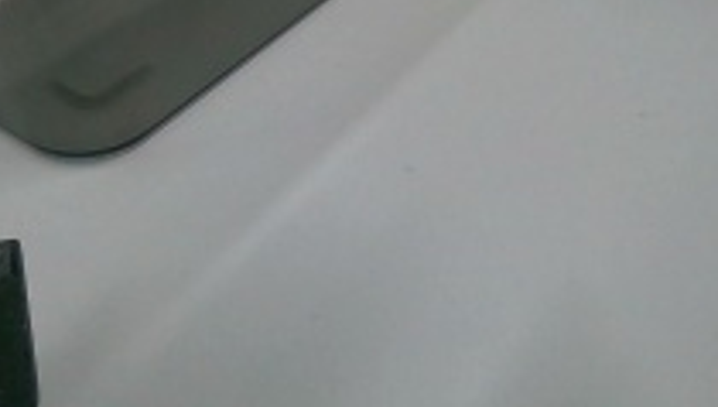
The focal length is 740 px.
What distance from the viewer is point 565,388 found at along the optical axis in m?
0.152

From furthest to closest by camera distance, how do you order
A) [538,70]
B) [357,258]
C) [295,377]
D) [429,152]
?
[538,70] → [429,152] → [357,258] → [295,377]

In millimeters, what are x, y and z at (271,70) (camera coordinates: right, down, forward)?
(-25, -38, 213)

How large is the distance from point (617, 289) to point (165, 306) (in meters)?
0.101

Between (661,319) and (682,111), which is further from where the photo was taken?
(682,111)

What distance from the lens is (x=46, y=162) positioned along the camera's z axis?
7.20 inches

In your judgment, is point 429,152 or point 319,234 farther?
point 429,152

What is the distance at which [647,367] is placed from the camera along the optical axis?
157mm

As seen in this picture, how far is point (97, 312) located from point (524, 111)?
12.5 cm

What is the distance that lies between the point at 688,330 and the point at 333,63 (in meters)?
0.118

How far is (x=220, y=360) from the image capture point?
150 millimetres

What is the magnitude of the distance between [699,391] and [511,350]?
3.9cm

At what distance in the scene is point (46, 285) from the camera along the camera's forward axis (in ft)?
0.519

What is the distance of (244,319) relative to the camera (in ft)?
0.513

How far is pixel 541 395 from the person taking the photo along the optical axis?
5.91 inches

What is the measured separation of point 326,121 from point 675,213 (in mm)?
92

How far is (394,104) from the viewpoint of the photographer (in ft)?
0.680

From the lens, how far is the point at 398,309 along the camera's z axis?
0.161m

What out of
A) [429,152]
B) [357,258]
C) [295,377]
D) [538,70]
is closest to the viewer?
[295,377]

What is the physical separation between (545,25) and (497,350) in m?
0.123

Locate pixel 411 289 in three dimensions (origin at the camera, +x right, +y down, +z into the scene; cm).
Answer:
(1.2, 1.9, 16.5)

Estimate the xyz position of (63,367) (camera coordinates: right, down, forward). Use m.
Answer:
(-0.060, 0.033, 0.146)

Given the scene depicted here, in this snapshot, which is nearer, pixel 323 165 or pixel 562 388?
pixel 562 388
